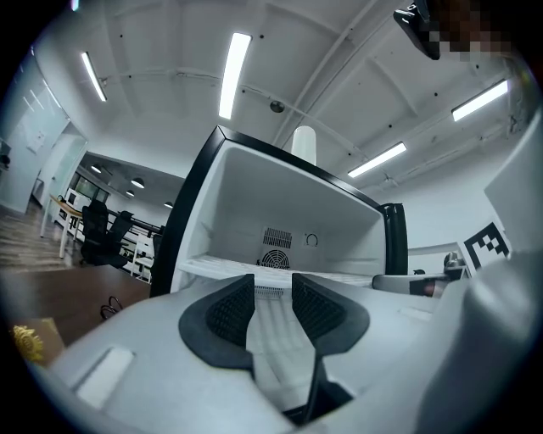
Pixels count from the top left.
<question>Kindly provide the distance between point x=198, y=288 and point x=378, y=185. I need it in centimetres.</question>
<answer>359.1 cm</answer>
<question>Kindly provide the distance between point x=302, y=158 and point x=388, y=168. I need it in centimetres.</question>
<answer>305.3 cm</answer>
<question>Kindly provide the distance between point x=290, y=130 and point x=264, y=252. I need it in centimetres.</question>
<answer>247.9 cm</answer>
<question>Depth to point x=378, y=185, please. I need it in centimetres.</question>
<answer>248.2 cm</answer>
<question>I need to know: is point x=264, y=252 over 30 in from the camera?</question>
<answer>no</answer>
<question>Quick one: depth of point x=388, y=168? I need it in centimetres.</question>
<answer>204.1 cm</answer>
